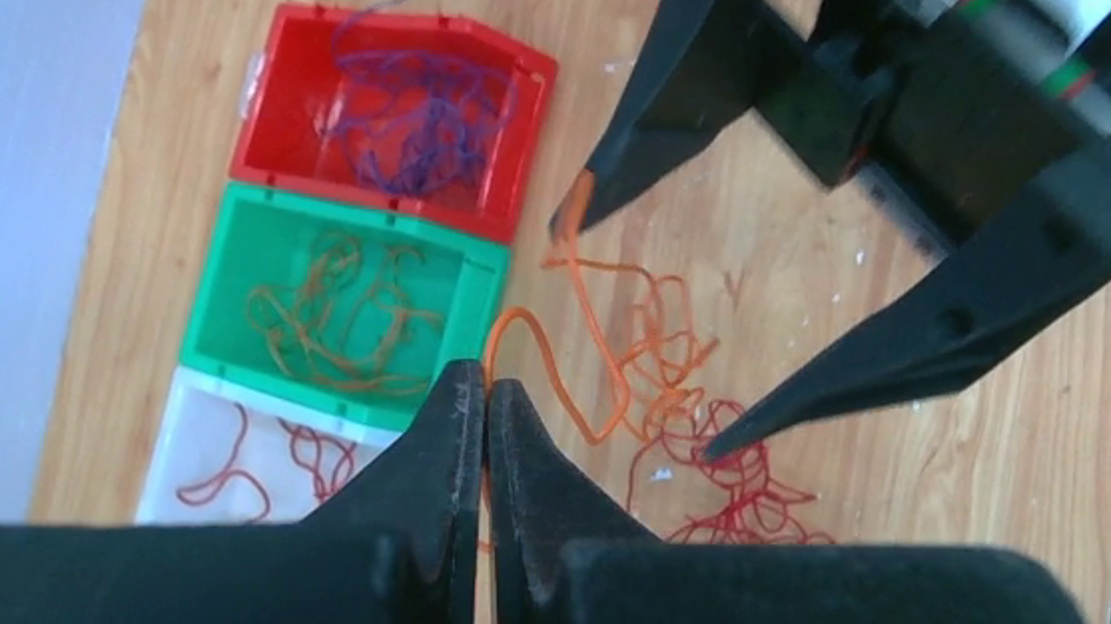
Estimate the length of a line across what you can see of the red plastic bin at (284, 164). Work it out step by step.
Real size: about 18.2 cm
Opposite edges: (260, 77), (535, 143)
Size in pixels = sqrt((535 - 260)^2 + (143 - 77)^2) = 283 px
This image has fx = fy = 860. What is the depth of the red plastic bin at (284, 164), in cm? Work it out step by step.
Depth = focal length * real size / size in pixels = 860 * 18.2 / 283 = 55.3 cm
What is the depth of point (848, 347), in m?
0.208
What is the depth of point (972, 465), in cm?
44.5
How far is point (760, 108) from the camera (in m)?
0.270
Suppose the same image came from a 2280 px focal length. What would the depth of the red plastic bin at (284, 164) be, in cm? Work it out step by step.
Depth = focal length * real size / size in pixels = 2280 * 18.2 / 283 = 146.6 cm
